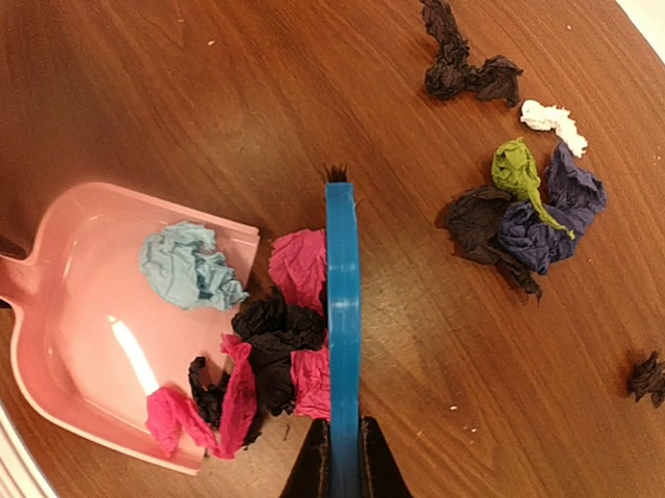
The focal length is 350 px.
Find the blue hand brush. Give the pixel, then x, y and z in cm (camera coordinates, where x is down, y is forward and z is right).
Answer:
(342,311), at (1.5, 8.2, 0.1)

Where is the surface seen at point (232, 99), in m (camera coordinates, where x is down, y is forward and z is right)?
(-0.092, 0.200, -0.066)

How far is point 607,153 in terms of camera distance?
0.697 ft

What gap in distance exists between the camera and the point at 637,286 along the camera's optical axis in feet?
0.655

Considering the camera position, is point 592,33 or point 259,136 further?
point 592,33

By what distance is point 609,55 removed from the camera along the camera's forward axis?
0.230 m

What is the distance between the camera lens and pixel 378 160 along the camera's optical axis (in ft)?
0.653

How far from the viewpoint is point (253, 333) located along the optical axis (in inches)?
6.68

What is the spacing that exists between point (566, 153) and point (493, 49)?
9.5cm

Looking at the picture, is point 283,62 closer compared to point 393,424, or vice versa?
point 393,424

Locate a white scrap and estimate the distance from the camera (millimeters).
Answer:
[551,119], 200 millimeters

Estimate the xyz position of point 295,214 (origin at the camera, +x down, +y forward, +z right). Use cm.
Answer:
(-1.8, 19.2, -2.3)

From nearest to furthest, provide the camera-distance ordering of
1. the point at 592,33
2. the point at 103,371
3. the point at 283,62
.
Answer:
1. the point at 103,371
2. the point at 283,62
3. the point at 592,33

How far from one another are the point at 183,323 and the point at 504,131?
0.231m

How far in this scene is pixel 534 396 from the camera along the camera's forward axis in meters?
0.185

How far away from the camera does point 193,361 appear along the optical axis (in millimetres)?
170

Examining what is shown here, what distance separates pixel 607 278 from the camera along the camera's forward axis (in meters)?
0.199

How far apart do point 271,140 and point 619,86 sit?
1.009 ft

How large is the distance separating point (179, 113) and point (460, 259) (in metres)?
0.194
